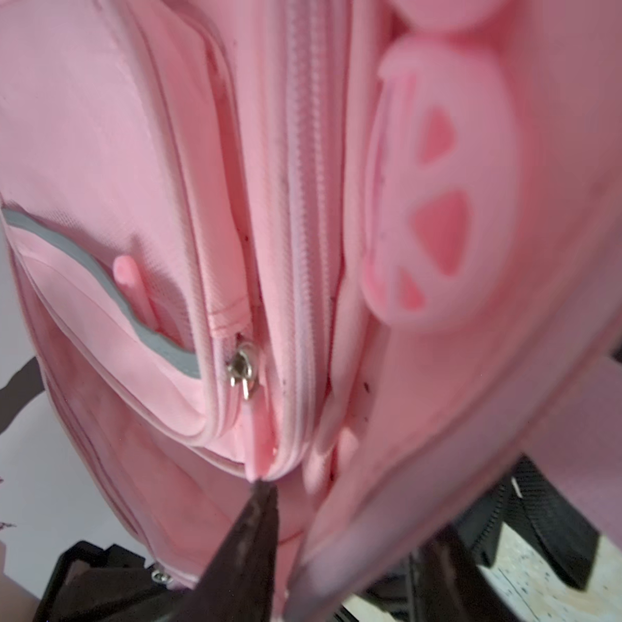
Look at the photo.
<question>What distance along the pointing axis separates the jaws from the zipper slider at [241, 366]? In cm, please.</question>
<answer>3.1</answer>
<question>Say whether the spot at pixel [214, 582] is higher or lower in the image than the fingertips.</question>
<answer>lower</answer>
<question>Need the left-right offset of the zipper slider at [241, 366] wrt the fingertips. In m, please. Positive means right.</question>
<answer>-0.037</answer>
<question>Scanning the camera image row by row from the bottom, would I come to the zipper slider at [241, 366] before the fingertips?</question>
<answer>no</answer>
